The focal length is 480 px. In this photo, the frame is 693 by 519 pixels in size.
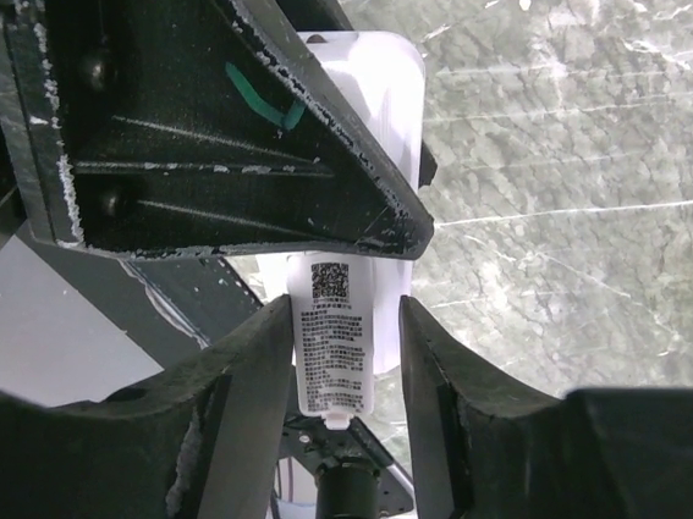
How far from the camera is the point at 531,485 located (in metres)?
0.033

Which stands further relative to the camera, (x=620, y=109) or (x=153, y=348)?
(x=153, y=348)

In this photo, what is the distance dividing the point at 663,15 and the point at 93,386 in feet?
1.713

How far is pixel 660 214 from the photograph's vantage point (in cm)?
33.6

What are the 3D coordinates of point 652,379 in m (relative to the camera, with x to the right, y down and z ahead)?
(0.283, 0.111, 0.436)

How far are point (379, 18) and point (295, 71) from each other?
0.707 ft

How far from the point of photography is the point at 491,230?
34.8 centimetres

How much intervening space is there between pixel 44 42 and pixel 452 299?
0.349 meters

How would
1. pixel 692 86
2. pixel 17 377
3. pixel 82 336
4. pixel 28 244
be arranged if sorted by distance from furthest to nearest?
pixel 17 377 → pixel 82 336 → pixel 28 244 → pixel 692 86

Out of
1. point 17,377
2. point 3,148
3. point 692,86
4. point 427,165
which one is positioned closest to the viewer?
point 3,148

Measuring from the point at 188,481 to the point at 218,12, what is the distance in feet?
0.234

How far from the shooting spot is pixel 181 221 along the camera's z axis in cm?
11.0

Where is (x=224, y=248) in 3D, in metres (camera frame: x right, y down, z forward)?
(-0.028, -0.003, 0.111)

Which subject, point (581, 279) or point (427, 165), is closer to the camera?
point (427, 165)

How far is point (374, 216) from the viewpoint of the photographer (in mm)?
113

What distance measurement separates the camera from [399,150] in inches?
4.42

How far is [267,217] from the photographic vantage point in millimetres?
114

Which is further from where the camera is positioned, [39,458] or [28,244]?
[28,244]

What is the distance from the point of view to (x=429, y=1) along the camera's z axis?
0.861 ft

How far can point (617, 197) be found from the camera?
12.96 inches

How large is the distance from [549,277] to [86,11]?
1.186 feet

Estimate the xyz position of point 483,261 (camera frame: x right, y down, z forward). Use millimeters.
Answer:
(104, 2, 364)
